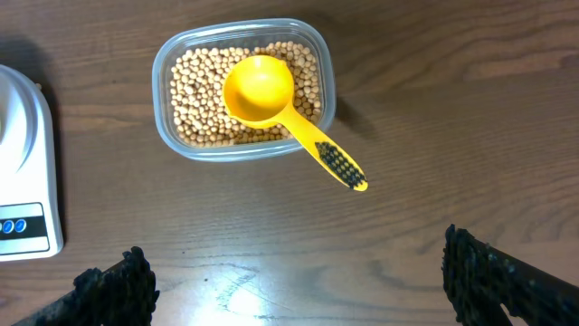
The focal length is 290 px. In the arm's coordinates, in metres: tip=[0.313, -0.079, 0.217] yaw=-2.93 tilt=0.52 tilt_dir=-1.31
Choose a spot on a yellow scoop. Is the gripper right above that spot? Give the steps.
Yellow scoop: at (258, 87)
Spot straight below the gripper: (294, 211)
Gap right in the picture ≈ -0.032 m
Gap up in the picture ≈ 0.117 m
Picture right, in the arm's axes = (cos(yaw), sin(yaw)) = (cos(-2.93), sin(-2.93)) = (-0.978, -0.210)
Picture up, in the arm's axes = (-sin(yaw), cos(yaw)) = (0.210, -0.978)
Move = gap right × picture right + gap up × picture up = -0.032 × (-0.978, -0.210) + 0.117 × (0.210, -0.978) = (0.056, -0.108) m
Target = tip + move = (0.313, -0.079) + (0.056, -0.108) = (0.369, -0.187) m
Length of the move = √(0.056² + (-0.108)²) = 0.122 m
Lined up (within 0.02 m)? 0.122 ≥ 0.02, so no
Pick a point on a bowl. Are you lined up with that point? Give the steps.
Bowl: at (250, 34)
Spot straight below the gripper: (294, 211)
Gap right in the picture ≈ -0.039 m
Gap up in the picture ≈ 0.164 m
Picture right, in the arm's axes = (cos(yaw), sin(yaw)) = (cos(-2.93), sin(-2.93)) = (-0.978, -0.210)
Picture up, in the arm's axes = (-sin(yaw), cos(yaw)) = (0.210, -0.978)
Move = gap right × picture right + gap up × picture up = -0.039 × (-0.978, -0.210) + 0.164 × (0.210, -0.978) = (0.073, -0.152) m
Target = tip + move = (0.313, -0.079) + (0.073, -0.152) = (0.386, -0.231) m
Length of the move = √(0.073² + (-0.152)²) = 0.169 m
Lined up (within 0.02 m)? 0.169 ≥ 0.02, so no
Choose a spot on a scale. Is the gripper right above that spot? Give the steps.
Scale: at (31, 232)
Spot straight below the gripper: (294, 211)
Gap right in the picture ≈ -0.286 m
Gap up in the picture ≈ -0.023 m
Picture right, in the arm's axes = (cos(yaw), sin(yaw)) = (cos(-2.93), sin(-2.93)) = (-0.978, -0.210)
Picture up, in the arm's axes = (-sin(yaw), cos(yaw)) = (0.210, -0.978)
Move = gap right × picture right + gap up × picture up = -0.286 × (-0.978, -0.210) + (-0.023) × (0.210, -0.978) = (0.275, 0.083) m
Target = tip + move = (0.313, -0.079) + (0.275, 0.083) = (0.588, 0.004) m
Length of the move = √(0.275² + 0.083²) = 0.287 m
Lined up (within 0.02 m)? 0.287 ≥ 0.02, so no
